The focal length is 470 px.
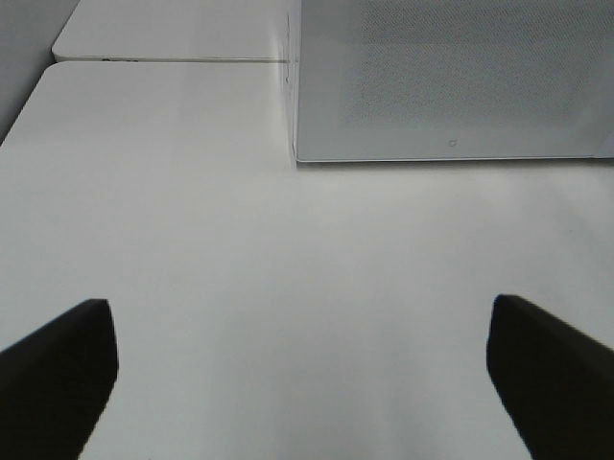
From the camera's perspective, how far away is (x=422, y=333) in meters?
0.380

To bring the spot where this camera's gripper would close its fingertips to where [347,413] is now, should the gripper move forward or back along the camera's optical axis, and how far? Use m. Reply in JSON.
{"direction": "forward", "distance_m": 0.219}

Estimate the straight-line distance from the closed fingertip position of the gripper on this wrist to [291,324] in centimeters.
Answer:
27.5

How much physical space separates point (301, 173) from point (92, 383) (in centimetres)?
41.2

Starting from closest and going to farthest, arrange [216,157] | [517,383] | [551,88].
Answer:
[517,383] < [551,88] < [216,157]

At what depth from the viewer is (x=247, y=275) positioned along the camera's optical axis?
1.379 feet

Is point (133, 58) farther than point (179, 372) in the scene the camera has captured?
Yes

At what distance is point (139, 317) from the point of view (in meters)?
0.391

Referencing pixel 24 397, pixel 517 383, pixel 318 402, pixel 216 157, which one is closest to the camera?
pixel 24 397

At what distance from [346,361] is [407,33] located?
275 millimetres

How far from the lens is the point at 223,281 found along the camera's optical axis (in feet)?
1.365

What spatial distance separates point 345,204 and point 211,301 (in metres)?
0.165

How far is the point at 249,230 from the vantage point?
1.498 ft

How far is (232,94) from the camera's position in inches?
24.13

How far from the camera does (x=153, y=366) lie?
1.191 feet

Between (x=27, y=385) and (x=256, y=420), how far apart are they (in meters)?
0.278

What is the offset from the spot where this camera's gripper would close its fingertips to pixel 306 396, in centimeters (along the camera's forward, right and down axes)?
(22.7, 0.1, 10.5)

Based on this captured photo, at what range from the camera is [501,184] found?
50.0 cm

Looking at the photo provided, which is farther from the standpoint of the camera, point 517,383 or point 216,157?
point 216,157

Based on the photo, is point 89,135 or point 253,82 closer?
point 89,135

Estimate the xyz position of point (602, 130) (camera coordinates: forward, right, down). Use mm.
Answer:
(491, 305, -81)

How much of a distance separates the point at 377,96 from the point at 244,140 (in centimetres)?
17.4

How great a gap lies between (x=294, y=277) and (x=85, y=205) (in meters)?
0.228

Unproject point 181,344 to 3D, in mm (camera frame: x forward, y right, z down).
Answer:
(376, -97, 107)

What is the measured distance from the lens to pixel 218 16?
2.484 feet

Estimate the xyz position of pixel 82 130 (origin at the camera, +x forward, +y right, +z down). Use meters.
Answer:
(0.560, -0.262, -0.092)

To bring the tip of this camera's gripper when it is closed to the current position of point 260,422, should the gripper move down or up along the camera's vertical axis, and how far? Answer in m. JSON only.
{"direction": "down", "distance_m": 0.118}
